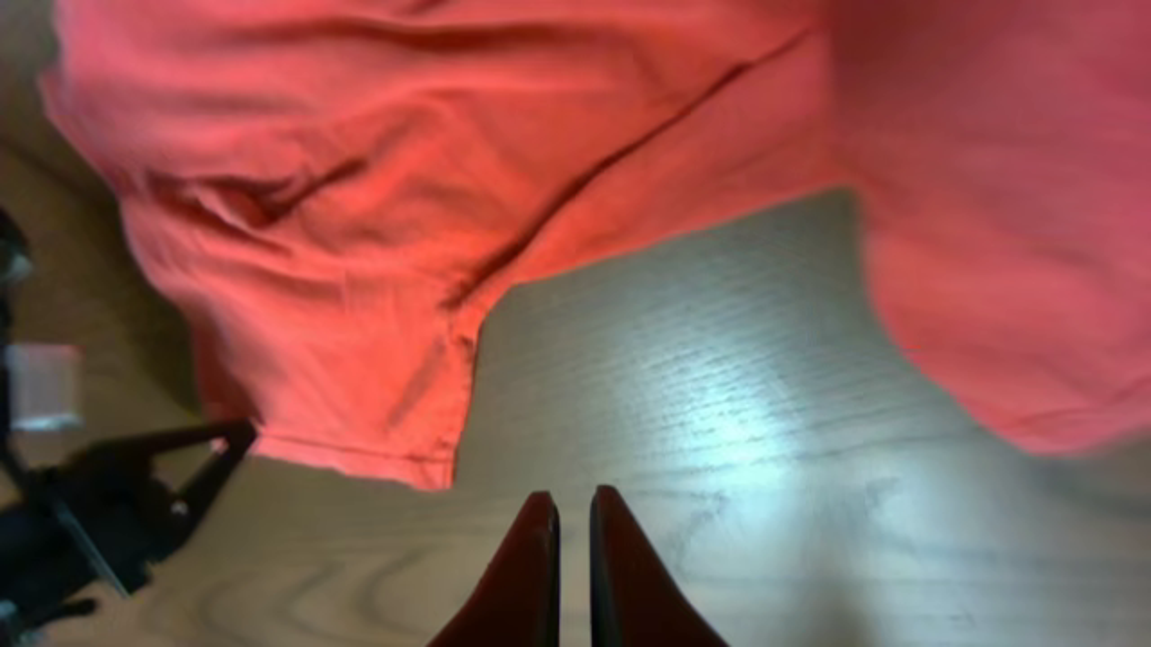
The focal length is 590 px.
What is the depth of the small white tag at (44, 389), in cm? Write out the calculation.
Actual size ≈ 4.1 cm
Endpoints: (44, 345), (44, 430)
Apparent size = 430 − 345 = 85 px
Distance from the camera = focal length × actual size ÷ apparent size = 590 × 4.1 ÷ 85 = 28.5 cm
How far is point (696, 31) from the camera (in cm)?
20.9
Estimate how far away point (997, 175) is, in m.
0.193
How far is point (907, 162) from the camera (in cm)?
20.1
